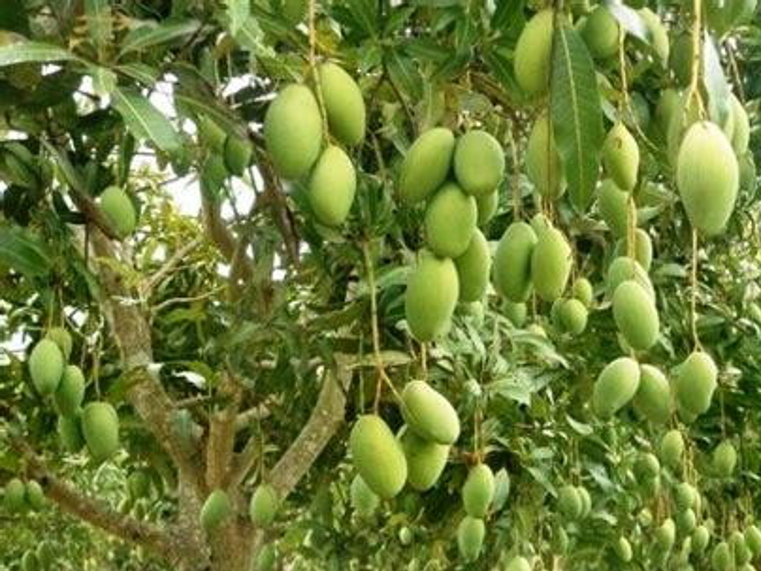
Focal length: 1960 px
Q: How much does the green leaf at (577, 114) measure along its longest side?
A. 0.2 ft
B. 0.3 ft
C. 0.6 ft
D. 1.2 ft
A: C.
Q: Check whether the width of the unripe mango at (707, 178) is under 0.094 ft.
A. No
B. Yes
A: A.
Q: Can the hand, opened 0.25 ft, get around the green leaf at (577, 114)?
A. Yes
B. No
A: A.
Q: Check which of the unripe mango at (707, 178) and the branch at (97, 509) is farther from the camera.
A. the branch
B. the unripe mango
A: A.
Q: Please give distance of the unripe mango at (707, 178) from the green leaf at (577, 114).
A. 1.0 ft
B. 2.0 ft
C. 0.5 ft
A: C.
Q: Which is the longer object end to end, the unripe mango at (707, 178) or the mango cluster at (449, 223)?
A. the mango cluster
B. the unripe mango
A: A.
